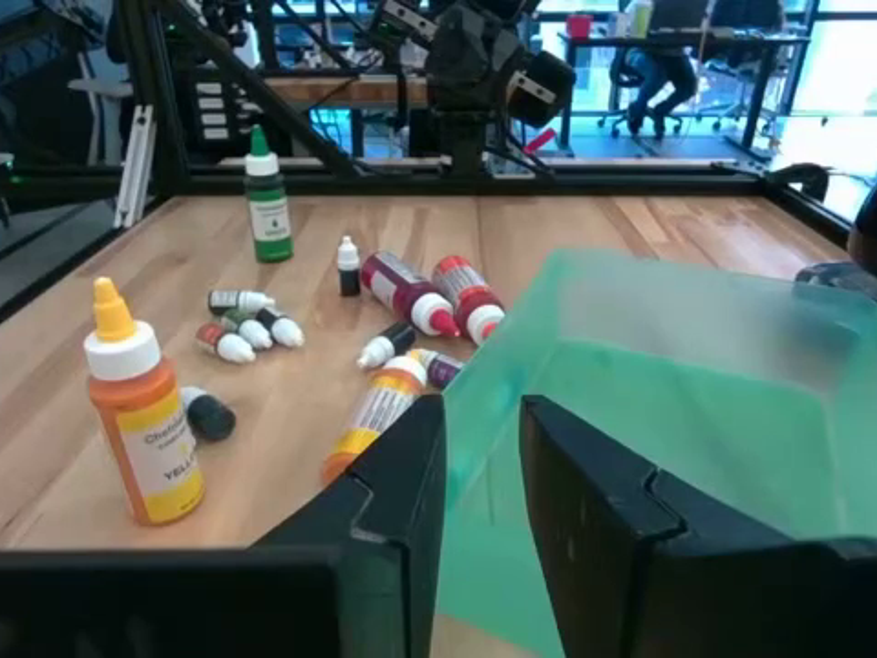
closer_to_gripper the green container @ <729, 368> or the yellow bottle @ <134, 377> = the yellow bottle
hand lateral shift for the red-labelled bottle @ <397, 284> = left 1.6 inches
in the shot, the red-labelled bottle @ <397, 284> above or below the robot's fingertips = above
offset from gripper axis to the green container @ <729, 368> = right 7.0 inches / down 4.1 inches
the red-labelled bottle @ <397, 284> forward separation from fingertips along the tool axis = 12.9 inches
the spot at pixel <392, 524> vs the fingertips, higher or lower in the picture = lower
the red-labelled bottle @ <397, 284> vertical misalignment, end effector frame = down 2.7 inches
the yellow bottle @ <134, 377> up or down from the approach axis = down
